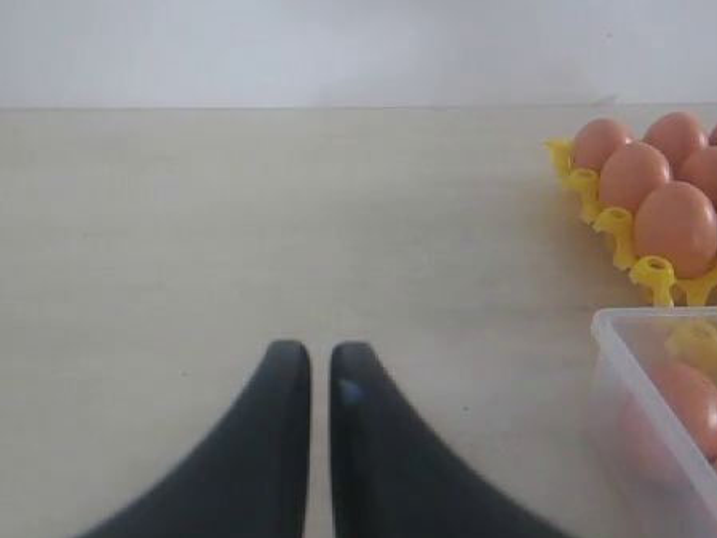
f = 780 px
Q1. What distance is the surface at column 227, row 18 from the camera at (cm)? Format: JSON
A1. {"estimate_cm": 62.5}

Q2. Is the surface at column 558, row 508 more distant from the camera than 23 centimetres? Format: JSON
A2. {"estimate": true}

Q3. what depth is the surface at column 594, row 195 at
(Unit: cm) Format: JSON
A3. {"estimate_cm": 48.9}

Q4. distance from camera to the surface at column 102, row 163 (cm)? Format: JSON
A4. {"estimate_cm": 57.2}

